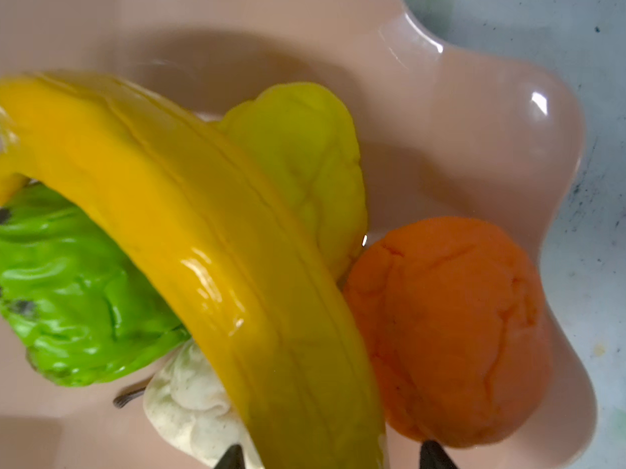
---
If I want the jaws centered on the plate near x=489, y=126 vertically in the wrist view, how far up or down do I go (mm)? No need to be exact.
up by 76
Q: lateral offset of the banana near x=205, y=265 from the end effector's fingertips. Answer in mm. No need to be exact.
left by 23
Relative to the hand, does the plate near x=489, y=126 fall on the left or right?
right
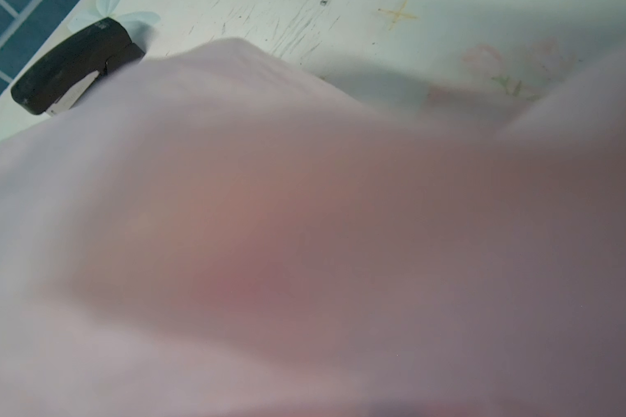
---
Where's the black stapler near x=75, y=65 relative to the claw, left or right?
left
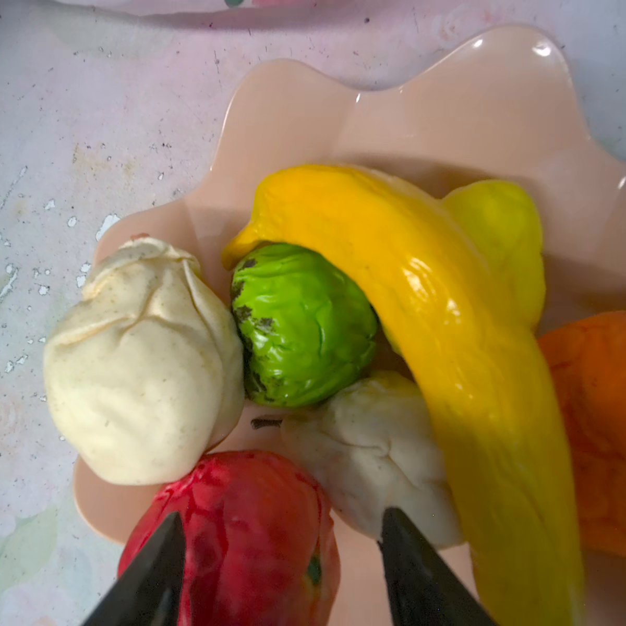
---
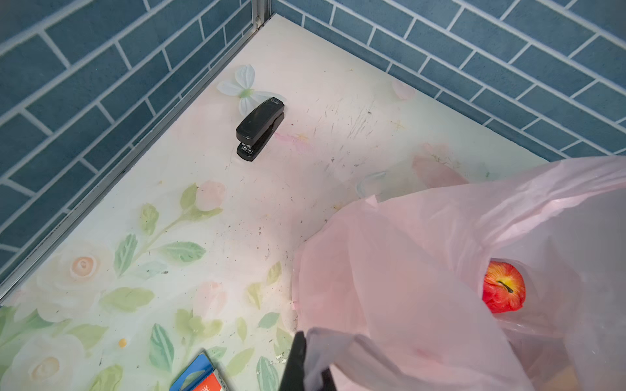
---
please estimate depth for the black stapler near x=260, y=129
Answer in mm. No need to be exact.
319
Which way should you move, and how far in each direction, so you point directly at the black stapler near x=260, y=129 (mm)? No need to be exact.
left by 61, then up by 47
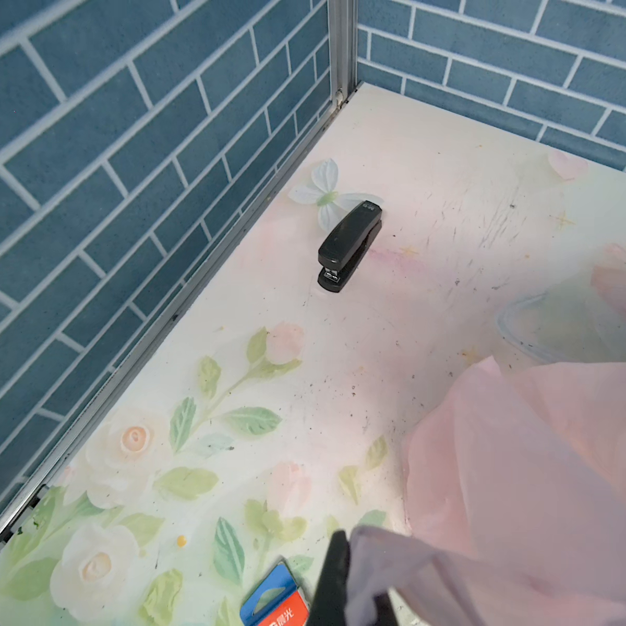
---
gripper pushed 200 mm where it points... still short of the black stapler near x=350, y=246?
yes
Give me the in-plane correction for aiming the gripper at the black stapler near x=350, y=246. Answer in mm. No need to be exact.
right by 9, then up by 7
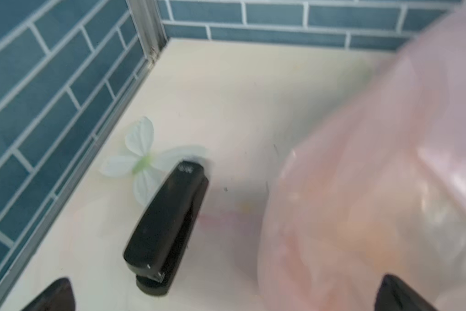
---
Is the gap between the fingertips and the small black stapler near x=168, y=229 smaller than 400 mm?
yes
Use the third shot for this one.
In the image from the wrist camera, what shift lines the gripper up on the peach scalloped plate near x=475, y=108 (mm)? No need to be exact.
right by 81, then up by 97
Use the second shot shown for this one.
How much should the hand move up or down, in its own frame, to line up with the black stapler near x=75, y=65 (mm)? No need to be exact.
up by 83
